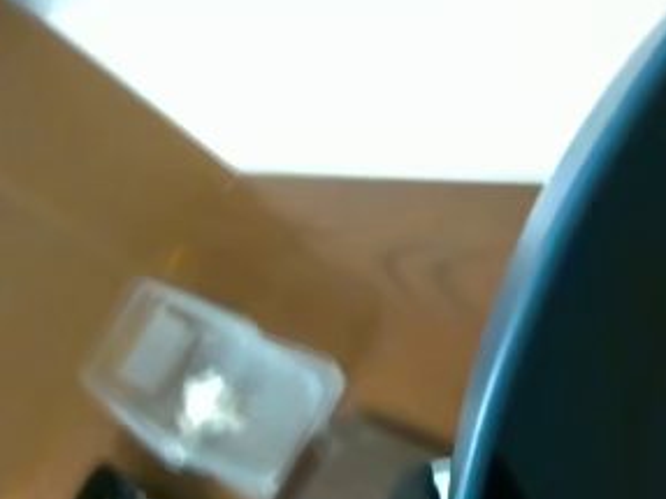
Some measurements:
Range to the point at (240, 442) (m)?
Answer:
0.775 m
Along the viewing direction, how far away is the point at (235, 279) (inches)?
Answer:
40.2 in
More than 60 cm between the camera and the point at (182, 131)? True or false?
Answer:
true
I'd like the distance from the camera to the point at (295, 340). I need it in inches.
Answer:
32.3 in
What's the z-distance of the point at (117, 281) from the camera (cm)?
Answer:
119.6 cm
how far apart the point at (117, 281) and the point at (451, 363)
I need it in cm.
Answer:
71.6 cm
